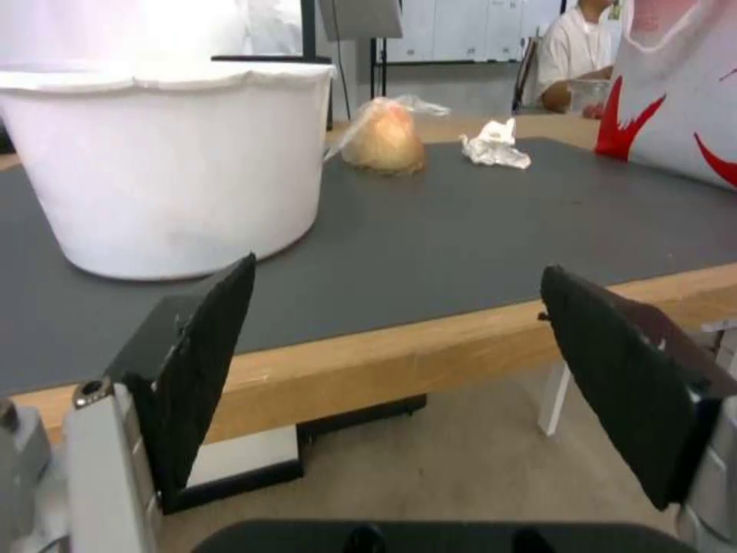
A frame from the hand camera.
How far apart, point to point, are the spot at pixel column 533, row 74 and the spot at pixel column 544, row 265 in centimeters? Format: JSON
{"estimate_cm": 239.7}
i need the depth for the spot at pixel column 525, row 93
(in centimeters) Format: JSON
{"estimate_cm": 235.9}
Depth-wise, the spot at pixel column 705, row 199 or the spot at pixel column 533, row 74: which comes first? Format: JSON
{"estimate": "spot at pixel column 705, row 199"}
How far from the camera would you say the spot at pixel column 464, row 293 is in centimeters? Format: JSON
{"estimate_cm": 23.1}
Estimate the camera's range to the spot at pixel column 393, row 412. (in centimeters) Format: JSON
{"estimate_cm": 132.9}
